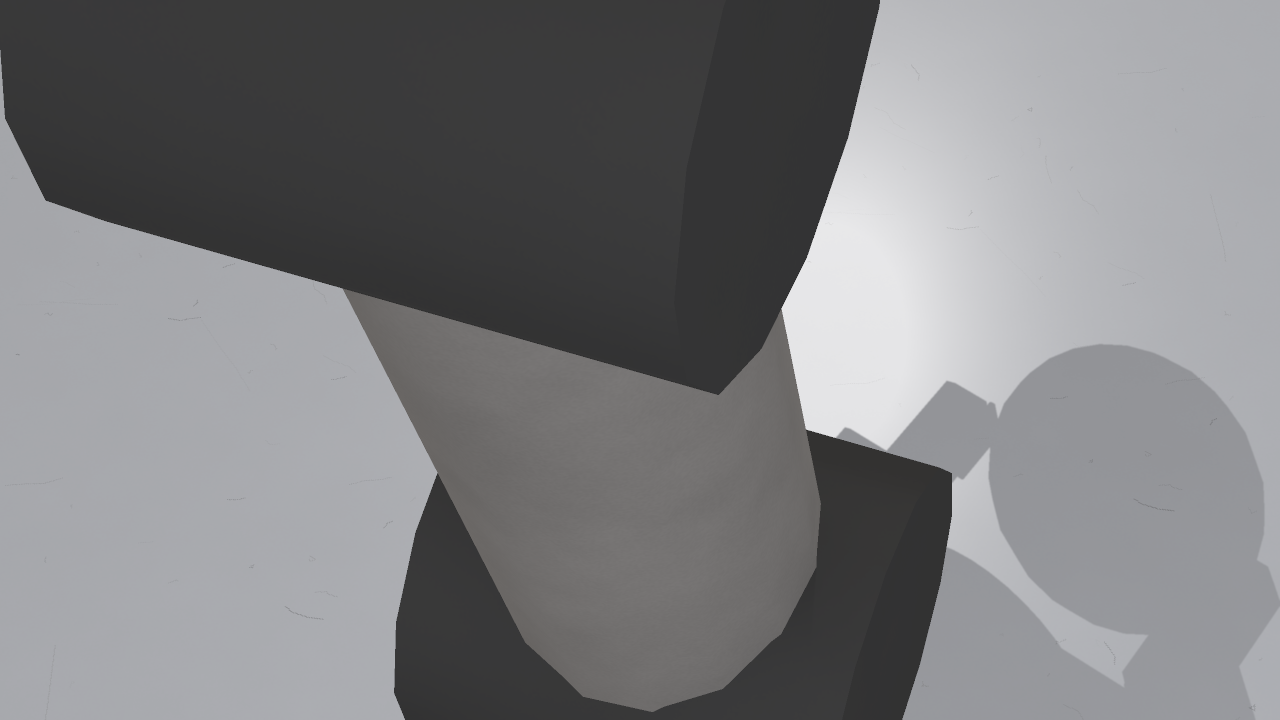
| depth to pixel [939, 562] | 66.1 cm |
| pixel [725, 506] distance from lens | 52.0 cm |
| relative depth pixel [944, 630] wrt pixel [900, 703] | 17.4 cm |
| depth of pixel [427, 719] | 63.4 cm |
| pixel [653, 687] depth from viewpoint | 58.8 cm |
